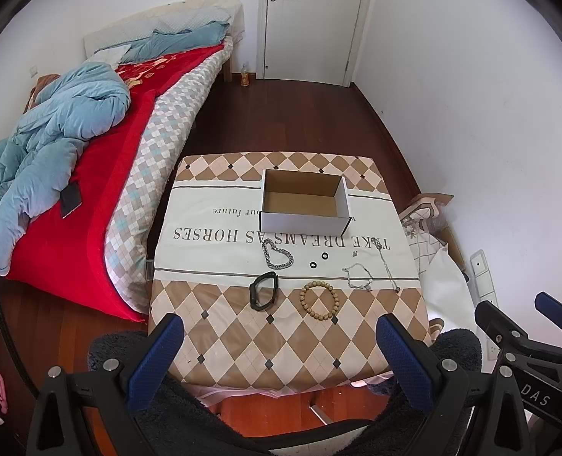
[request] Which is the more distant of pixel column 160, row 246 and the cloth-covered table at column 238, row 339?
[reply] pixel column 160, row 246
[request] How far do you reckon pixel column 439, row 122 is from the cloth-covered table at column 238, row 339? (Unit: cm)
[reply] 129.5 centimetres
[request] Please identify which of pixel column 174, row 211 and pixel column 188, row 67 is nearest the camera.
[reply] pixel column 174, row 211
[request] 73 centimetres — is pixel column 209, row 106 closer than that to the camera? True or false?
[reply] false
